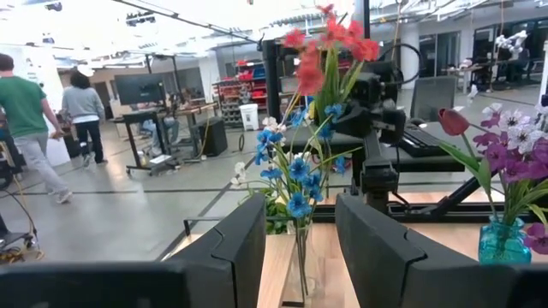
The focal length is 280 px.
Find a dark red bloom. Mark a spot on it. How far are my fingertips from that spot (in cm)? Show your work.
Where the fingertips would meet: pixel (302, 204), depth ~ 11.0 cm
Dark red bloom: pixel (455, 124), depth ~ 41.8 cm
Ahead = object depth - fingertip depth = 41.8 - 11.0 = 30.8 cm
Right of the fingertips ~ 26.2 cm
Down from the fingertips ~ -6.8 cm
Distance = sqrt(ahead**2 + right**2 + down**2) = sqrt(30.8**2 + 26.2**2 + (-6.8)**2) = 41.0 cm
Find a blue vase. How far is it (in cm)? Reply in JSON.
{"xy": [503, 248], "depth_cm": 46.7}
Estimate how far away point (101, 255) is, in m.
2.24
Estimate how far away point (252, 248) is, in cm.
7.5
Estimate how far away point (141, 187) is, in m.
3.70
